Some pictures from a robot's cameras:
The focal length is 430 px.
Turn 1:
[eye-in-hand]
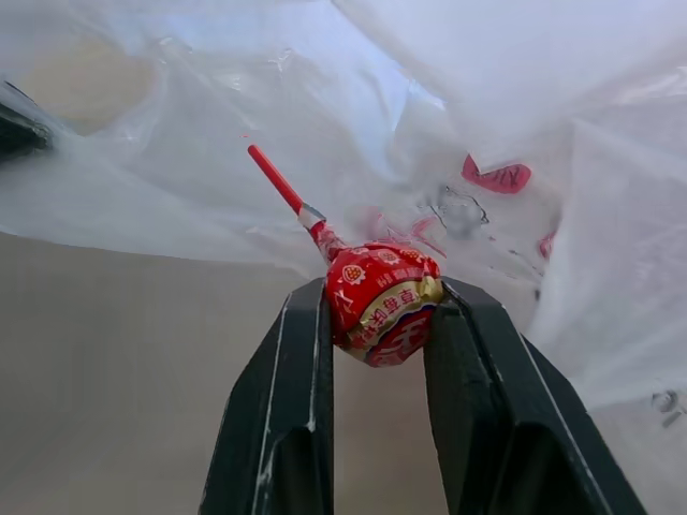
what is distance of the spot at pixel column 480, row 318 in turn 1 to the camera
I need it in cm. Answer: 7.2 cm
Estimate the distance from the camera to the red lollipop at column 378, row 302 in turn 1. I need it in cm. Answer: 8.0 cm
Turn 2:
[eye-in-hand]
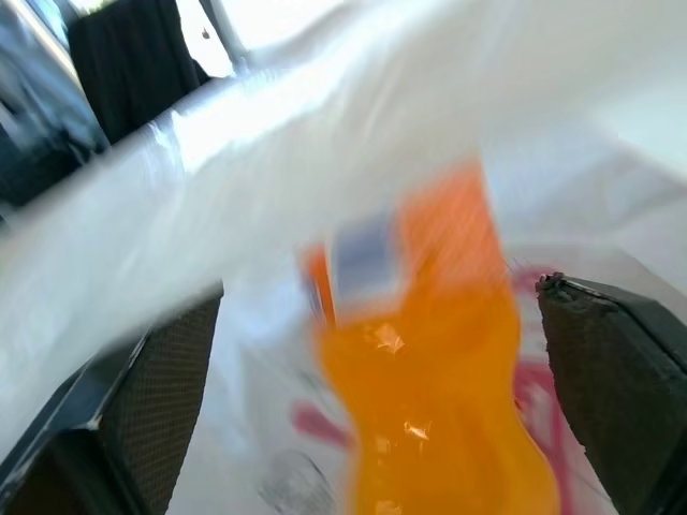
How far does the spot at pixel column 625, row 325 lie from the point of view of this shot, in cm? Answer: 7.1 cm
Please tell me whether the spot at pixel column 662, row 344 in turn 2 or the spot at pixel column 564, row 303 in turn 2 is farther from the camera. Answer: The spot at pixel column 564, row 303 in turn 2
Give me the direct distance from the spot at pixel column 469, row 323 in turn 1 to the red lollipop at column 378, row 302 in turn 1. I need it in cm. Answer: 1.7 cm
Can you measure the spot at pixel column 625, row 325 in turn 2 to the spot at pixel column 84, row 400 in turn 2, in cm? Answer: 8.7 cm
